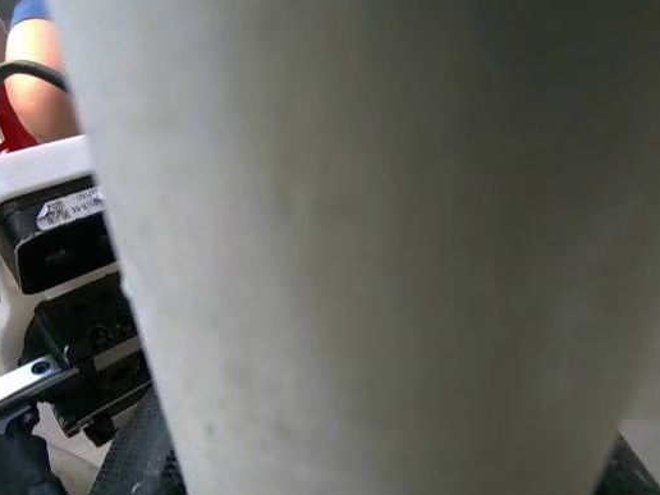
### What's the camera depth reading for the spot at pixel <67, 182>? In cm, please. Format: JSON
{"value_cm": 13.8}

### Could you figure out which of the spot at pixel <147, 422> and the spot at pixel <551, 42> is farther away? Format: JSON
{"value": "spot at pixel <147, 422>"}

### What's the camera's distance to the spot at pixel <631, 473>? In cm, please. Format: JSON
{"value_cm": 7.3}

